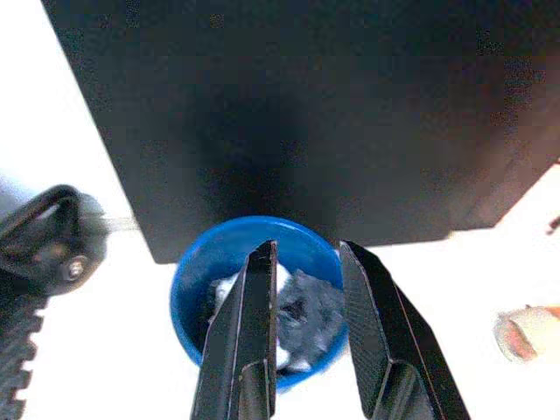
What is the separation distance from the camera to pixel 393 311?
0.254ft

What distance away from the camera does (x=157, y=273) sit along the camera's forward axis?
887 millimetres

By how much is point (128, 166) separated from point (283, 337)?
420mm

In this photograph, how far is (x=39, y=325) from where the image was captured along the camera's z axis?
31.03 inches

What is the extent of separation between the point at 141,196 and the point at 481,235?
3.010 ft

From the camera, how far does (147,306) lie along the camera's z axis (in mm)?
831

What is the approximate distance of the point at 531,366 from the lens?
781mm

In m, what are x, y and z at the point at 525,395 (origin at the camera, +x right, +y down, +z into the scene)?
(0.517, 0.399, 0.740)

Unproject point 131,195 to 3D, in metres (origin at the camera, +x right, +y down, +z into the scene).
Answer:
(-0.297, -0.019, 0.710)

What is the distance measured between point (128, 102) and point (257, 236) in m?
0.339

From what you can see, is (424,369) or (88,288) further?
(88,288)

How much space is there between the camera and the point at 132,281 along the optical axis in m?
0.870

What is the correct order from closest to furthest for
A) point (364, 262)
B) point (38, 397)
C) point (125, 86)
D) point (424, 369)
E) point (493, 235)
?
point (424, 369) → point (364, 262) → point (125, 86) → point (38, 397) → point (493, 235)

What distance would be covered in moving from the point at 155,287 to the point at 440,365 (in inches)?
34.61

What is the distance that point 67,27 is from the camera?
0.460 meters

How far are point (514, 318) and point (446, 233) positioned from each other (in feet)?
0.891

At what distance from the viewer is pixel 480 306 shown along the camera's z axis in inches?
34.14

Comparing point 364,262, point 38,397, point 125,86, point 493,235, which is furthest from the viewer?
point 493,235

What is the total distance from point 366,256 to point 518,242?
1124 millimetres

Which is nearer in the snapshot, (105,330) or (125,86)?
(125,86)

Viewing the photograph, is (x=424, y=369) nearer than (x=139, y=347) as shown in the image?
Yes

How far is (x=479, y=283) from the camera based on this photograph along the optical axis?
911 mm

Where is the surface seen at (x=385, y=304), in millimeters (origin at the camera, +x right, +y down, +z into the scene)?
(24, 22, 79)
